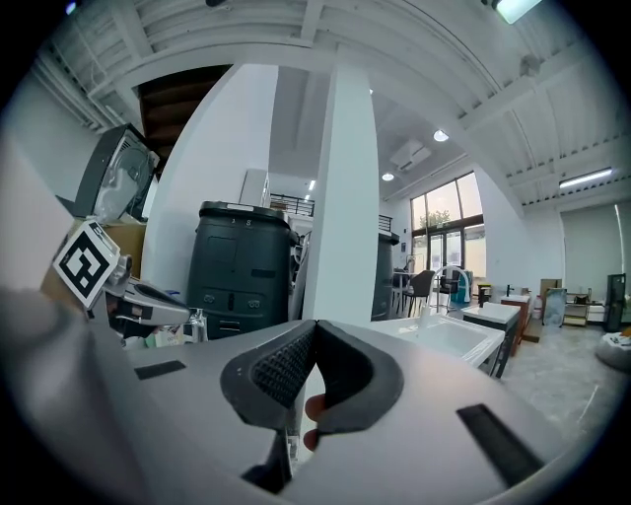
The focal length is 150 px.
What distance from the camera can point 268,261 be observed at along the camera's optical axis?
73.8cm

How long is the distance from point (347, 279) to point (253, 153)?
234.3cm

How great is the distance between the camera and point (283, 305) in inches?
30.76

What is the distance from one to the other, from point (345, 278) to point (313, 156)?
5691mm

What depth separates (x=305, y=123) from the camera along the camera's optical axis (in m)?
3.691

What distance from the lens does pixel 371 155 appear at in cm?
53.1

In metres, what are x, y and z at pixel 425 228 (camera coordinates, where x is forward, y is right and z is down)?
(5.283, 4.479, -0.842)

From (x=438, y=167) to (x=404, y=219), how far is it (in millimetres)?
2666

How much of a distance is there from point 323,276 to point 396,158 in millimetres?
6467

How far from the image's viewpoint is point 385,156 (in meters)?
4.979

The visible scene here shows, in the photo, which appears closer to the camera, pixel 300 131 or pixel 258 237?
pixel 258 237

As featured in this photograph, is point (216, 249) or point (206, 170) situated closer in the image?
point (216, 249)

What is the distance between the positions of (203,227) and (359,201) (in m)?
0.760

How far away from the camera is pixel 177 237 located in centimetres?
68.6

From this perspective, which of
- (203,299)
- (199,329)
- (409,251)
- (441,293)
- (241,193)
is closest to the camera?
(199,329)

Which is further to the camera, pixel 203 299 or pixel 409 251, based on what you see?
pixel 409 251

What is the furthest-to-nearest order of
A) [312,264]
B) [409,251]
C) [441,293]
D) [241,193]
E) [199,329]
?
[409,251] > [441,293] > [241,193] > [312,264] > [199,329]

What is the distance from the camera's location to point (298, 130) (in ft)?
13.000

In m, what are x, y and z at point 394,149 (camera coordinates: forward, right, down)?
(4.556, 2.925, -3.700)

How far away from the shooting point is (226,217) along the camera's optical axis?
687mm

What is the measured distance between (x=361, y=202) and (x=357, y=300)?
13.27 inches

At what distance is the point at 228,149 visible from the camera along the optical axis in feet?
3.594

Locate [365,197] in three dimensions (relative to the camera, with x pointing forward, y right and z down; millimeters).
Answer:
(506, 177, -184)
